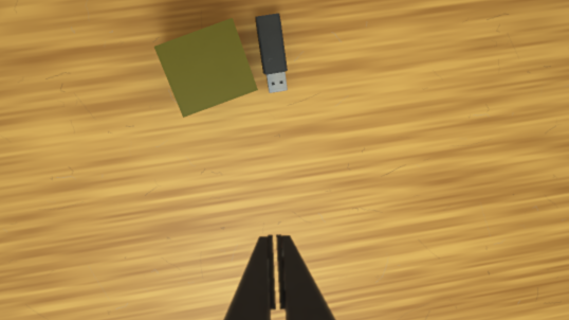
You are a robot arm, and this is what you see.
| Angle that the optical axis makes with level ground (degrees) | 74 |
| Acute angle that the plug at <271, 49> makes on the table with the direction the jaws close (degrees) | 84 |
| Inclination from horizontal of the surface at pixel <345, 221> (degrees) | 0 |
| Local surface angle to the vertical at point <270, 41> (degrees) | 90 |
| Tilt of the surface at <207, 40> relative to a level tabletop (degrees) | 0 |
